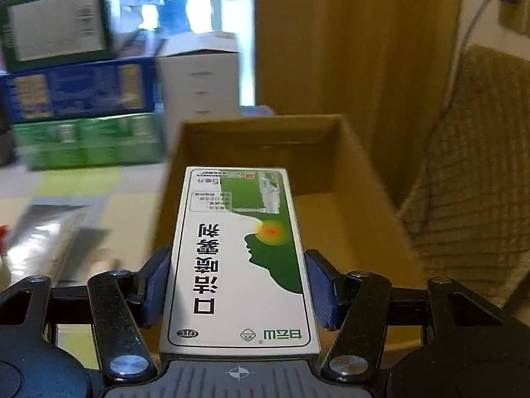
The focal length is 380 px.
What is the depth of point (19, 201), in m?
0.55
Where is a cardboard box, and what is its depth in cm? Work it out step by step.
Pixel: (198, 65)
Endpoints: (161, 90), (238, 81)
Span in the image = sqrt((238 - 161)**2 + (90 - 81)**2) = 78 px
Real span ~ 12.3 cm
Depth = focal length * real span / span in the image = 380 * 12.3 / 78 = 59.9 cm
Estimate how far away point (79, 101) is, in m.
0.56
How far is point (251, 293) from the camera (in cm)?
10.5
